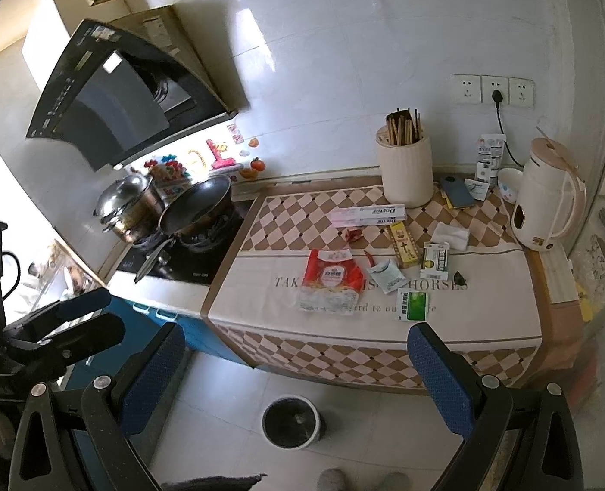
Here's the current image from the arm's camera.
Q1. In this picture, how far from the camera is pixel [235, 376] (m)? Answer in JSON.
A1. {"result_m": 1.337}

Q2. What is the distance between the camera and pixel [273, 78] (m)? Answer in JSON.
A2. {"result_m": 0.671}

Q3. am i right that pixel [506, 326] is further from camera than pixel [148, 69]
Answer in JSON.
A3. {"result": false}

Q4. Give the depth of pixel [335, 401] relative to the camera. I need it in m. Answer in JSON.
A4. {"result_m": 1.100}

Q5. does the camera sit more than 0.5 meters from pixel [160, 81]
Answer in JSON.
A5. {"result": true}

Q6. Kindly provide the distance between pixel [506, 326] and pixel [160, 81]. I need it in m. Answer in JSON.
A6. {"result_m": 1.097}

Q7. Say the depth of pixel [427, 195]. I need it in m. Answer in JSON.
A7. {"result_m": 0.691}

